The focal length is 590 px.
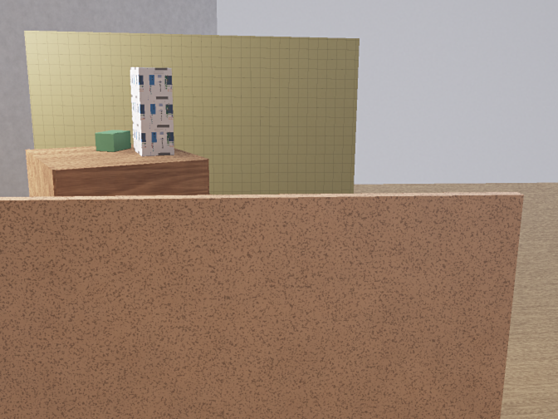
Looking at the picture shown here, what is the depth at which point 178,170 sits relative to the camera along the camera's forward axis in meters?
1.10

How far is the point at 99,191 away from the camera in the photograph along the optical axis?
3.389ft

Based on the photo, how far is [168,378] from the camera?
81.5cm

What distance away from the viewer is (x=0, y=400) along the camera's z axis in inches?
31.43

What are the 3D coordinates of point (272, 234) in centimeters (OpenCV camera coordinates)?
(-0.8, 3.2, 78.2)

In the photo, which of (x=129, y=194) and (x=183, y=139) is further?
(x=183, y=139)

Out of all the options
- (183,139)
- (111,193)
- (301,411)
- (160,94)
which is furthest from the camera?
(183,139)

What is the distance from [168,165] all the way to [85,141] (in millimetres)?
762

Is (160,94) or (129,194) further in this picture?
(160,94)

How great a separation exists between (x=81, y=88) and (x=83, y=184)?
0.79m

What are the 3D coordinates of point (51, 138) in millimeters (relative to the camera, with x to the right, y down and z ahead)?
(-663, -207, 1734)

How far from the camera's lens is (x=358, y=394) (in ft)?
2.79

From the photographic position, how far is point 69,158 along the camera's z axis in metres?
1.12

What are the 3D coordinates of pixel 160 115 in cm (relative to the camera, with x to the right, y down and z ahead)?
(-22.9, -18.1, 114.8)

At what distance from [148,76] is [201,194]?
0.24 meters

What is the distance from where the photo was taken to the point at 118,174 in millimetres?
1044

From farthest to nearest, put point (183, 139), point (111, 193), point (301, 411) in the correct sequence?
point (183, 139) > point (111, 193) > point (301, 411)

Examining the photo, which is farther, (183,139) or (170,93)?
(183,139)

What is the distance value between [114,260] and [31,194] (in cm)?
55.7

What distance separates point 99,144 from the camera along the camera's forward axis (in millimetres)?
1211

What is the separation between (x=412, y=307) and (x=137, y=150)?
655 mm

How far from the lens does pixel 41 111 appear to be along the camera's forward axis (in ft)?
5.63

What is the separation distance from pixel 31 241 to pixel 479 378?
653mm
